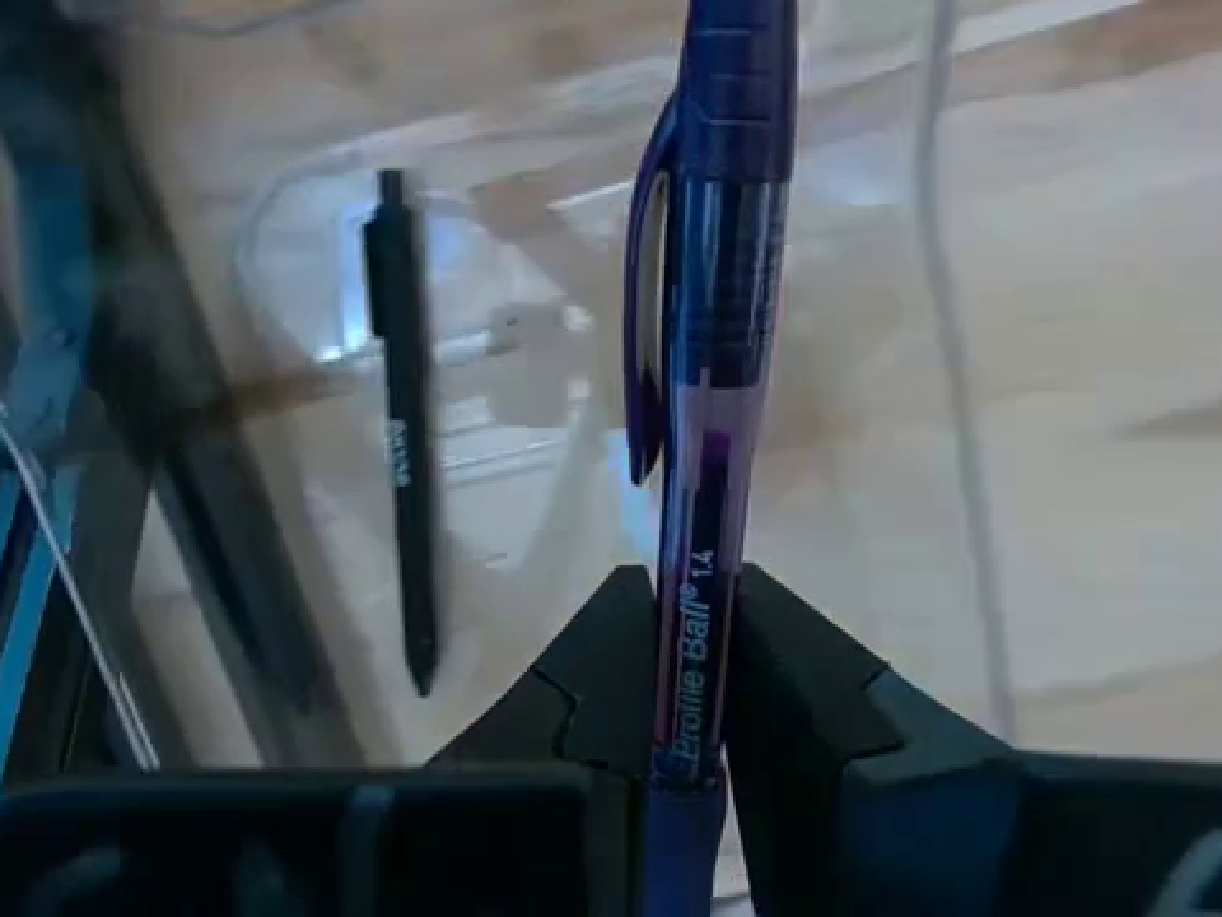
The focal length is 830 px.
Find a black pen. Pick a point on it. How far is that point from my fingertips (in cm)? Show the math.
Where the fingertips would meet: pixel (690, 610), depth ≈ 11.0 cm
Black pen: pixel (390, 227), depth ≈ 21.9 cm
Forward = object depth - fingertip depth = 21.9 - 11.0 = 10.9 cm
Right of the fingertips ≈ -7.0 cm
Down from the fingertips ≈ -8.2 cm
Straight-line distance = sqrt(forward^2 + right^2 + down^2) = sqrt(10.9^2 + (-7.0)^2 + (-8.2)^2) = 15.3 cm
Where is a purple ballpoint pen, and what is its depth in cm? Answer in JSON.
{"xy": [714, 174], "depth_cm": 7.7}
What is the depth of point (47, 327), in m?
0.186
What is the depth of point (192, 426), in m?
0.235
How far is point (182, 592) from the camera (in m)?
0.247
